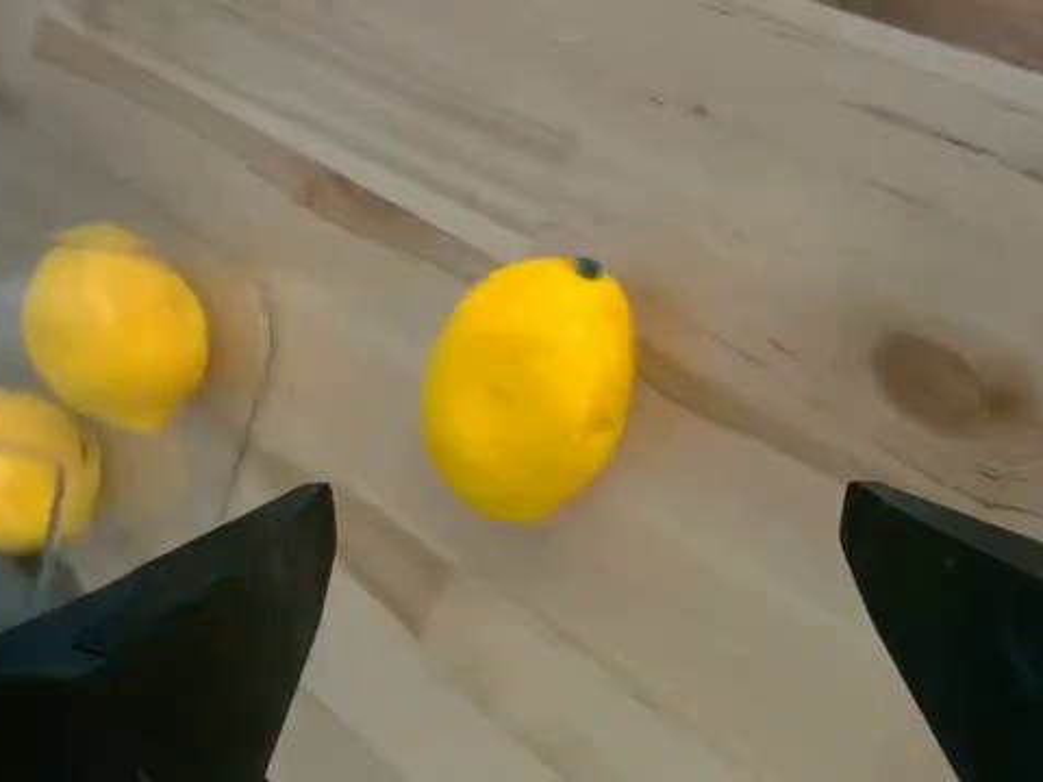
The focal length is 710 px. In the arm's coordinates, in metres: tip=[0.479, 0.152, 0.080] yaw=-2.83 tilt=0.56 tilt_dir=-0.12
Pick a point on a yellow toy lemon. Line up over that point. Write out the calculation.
Yellow toy lemon: pixel (531, 368)
Spot straight below the gripper: (739, 430)
Offset right in the image ~ -0.036 m
Offset up in the image ~ 0.018 m
Image right, in the arm's axes = (cos(yaw), sin(yaw)) = (cos(-2.83), sin(-2.83)) = (-0.952, -0.307)
Image up, in the arm's axes = (-sin(yaw), cos(yaw)) = (0.307, -0.952)
Move = offset right * image right + offset up * image up = -0.036 * (-0.952, -0.307) + 0.018 * (0.307, -0.952) = (0.040, -0.006) m
New position = tip + move = (0.479, 0.152) + (0.040, -0.006) = (0.519, 0.146) m
Length of the move = sqrt(0.040**2 + (-0.006)**2) = 0.040 m
Lined up already (within 0.02 m)? 0.040 >= 0.02, so no
